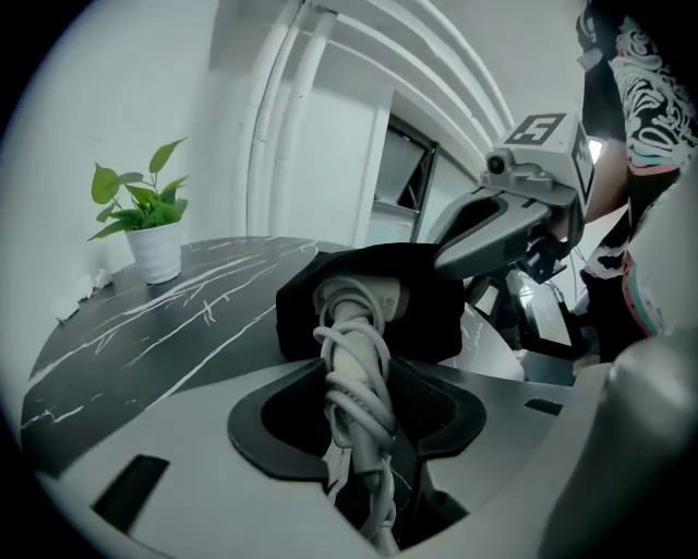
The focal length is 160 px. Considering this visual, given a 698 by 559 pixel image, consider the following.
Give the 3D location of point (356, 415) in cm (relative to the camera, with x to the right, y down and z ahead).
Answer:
(0.2, 7.1, 7.2)

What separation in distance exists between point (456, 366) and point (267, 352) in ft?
0.694

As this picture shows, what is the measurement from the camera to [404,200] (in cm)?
182.7

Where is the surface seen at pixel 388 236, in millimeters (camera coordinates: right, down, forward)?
(397, -461, 1712)

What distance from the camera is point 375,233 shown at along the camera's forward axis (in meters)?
1.612

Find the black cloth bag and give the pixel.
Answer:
[436, 294]

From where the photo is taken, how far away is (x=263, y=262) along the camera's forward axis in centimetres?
33.6

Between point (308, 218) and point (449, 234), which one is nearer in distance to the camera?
point (449, 234)

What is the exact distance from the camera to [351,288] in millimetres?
115

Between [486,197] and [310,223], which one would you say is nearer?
[486,197]

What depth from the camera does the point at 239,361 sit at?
13.0cm

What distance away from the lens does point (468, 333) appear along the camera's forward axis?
22.3 centimetres

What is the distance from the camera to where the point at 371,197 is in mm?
1063

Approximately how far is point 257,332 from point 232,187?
0.667 m

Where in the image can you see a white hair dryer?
(354, 317)

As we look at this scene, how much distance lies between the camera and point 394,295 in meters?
0.118

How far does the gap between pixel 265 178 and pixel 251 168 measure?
0.234ft

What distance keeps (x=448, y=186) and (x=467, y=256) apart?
2285 millimetres

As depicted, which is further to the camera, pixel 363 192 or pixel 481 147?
pixel 481 147
